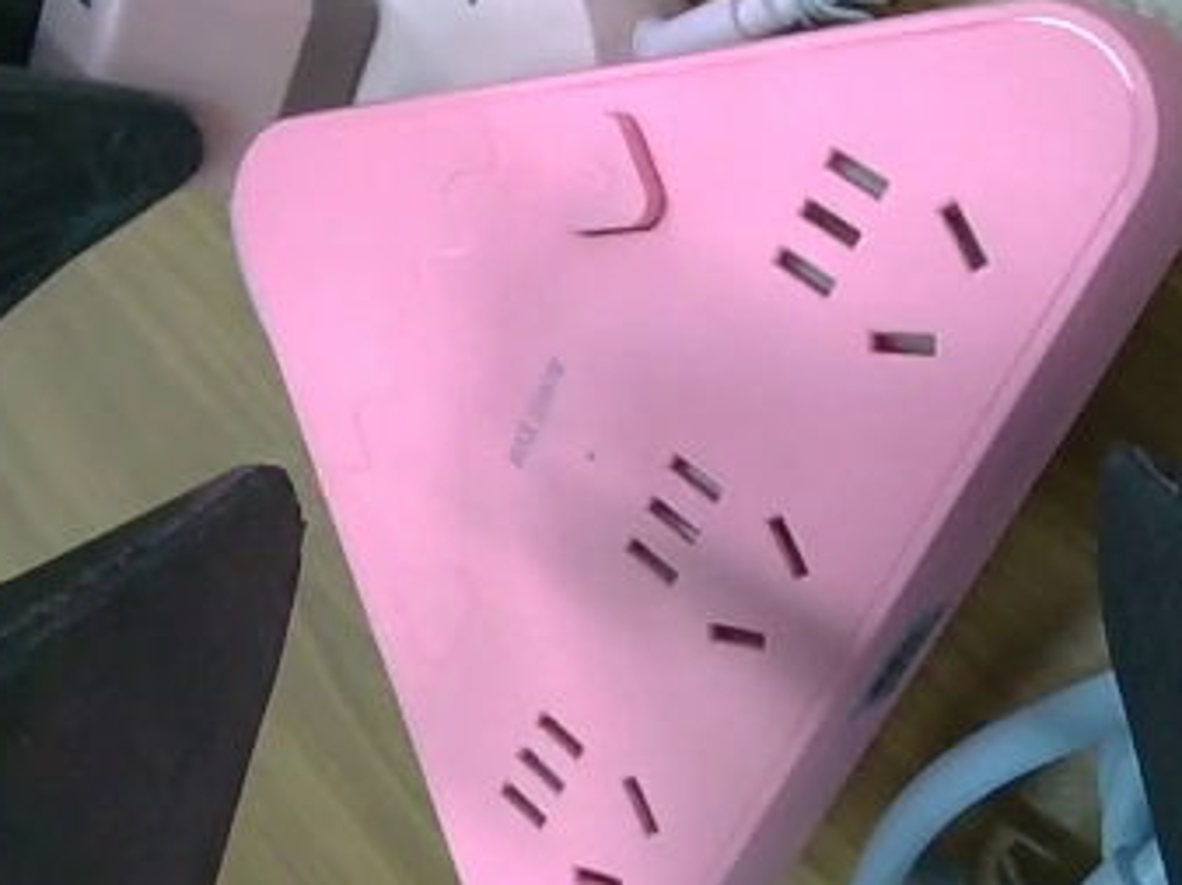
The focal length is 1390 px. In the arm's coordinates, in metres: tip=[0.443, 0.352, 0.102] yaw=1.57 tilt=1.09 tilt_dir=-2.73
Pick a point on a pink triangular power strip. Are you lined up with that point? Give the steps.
Pink triangular power strip: at (690, 362)
Where the gripper would land if it went straight down: (766, 483)
Offset right in the image ≈ -0.009 m
Offset up in the image ≈ 0.015 m
Image right, in the arm's axes = (cos(yaw), sin(yaw)) = (cos(1.57), sin(1.57)) = (0.001, 1.000)
Image up, in the arm's axes = (-sin(yaw), cos(yaw)) = (-1.000, 0.001)
Move = offset right · image right + offset up · image up = -0.009 · (0.001, 1.000) + 0.015 · (-1.000, 0.001) = (-0.015, -0.009) m
New position = tip + move = (0.443, 0.352) + (-0.015, -0.009) = (0.428, 0.343) m
Length of the move = √((-0.015)² + (-0.009)²) = 0.017 m
Lined up (within 0.02 m)? 0.017 < 0.02, so yes
